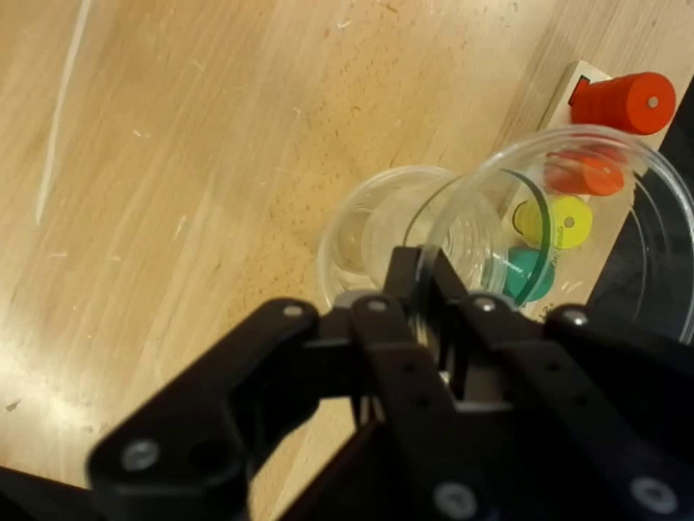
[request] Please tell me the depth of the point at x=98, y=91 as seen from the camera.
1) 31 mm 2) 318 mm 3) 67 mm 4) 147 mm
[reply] 2
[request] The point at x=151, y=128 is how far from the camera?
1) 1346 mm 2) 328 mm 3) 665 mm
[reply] 2
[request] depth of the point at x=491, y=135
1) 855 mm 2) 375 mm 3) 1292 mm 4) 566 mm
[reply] 2
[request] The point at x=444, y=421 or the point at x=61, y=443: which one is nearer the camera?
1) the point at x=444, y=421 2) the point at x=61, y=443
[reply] 1
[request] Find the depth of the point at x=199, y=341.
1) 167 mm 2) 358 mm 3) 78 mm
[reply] 2
